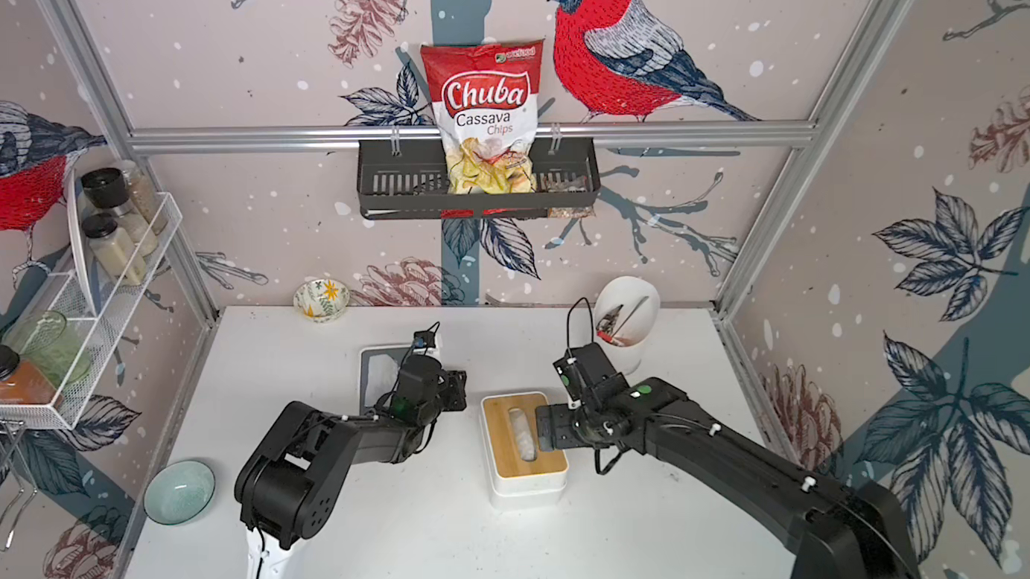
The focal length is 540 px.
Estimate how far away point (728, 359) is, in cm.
114.6
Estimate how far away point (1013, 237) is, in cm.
64.1
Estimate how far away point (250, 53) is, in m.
0.87
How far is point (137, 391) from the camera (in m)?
1.00
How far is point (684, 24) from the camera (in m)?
0.84
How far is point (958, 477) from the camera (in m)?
0.72
